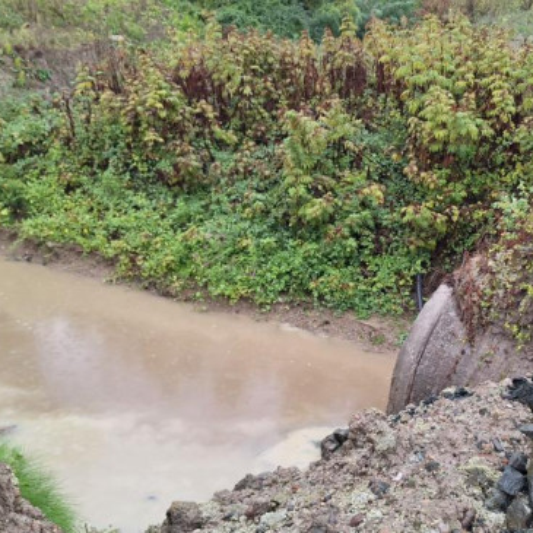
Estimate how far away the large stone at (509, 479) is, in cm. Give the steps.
Endpoints: (518, 471), (504, 493)
True size ≈ 13.1 cm
Size in pixels = √((518 − 504)² + (493 − 471)²) = 26 px
Focal length ≈ 630 px
Depth = focal length × true size ÷ size in pixels = 630 × 13.1 ÷ 26 = 317.4 cm
